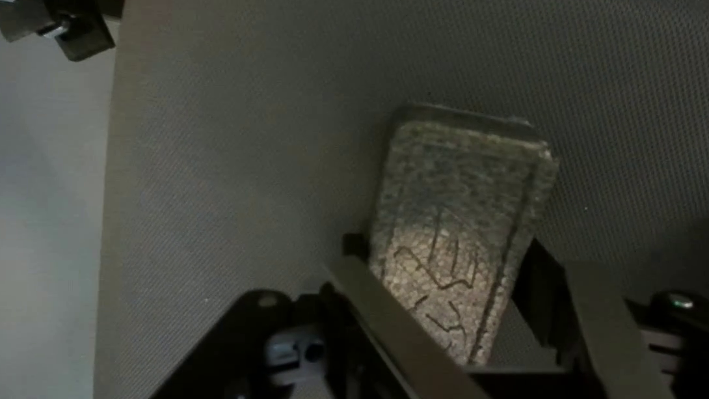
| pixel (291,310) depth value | 115 millimetres |
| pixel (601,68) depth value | 164 millimetres |
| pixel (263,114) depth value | 182 millimetres |
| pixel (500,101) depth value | 171 millimetres |
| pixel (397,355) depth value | 87 millimetres |
